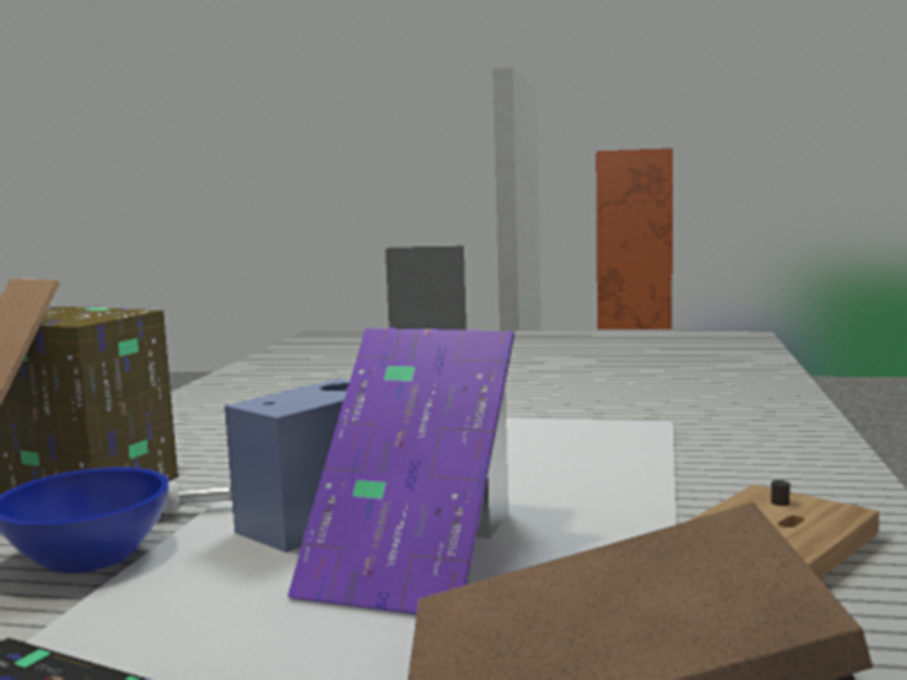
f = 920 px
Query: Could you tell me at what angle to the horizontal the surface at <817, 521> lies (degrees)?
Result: 0
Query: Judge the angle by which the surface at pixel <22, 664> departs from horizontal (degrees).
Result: 0
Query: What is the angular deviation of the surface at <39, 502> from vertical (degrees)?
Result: 25
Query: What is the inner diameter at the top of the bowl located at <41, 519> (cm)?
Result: 8
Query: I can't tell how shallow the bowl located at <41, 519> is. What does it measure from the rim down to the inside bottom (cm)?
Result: 3
